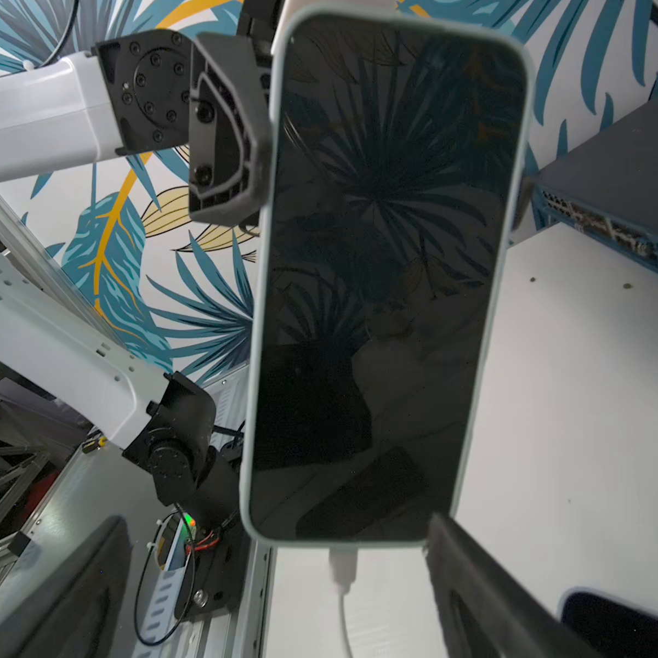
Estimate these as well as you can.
Q: Is the phone at (378, 285) within a radius of 10 cm around the gripper fingertips?
A: Yes.
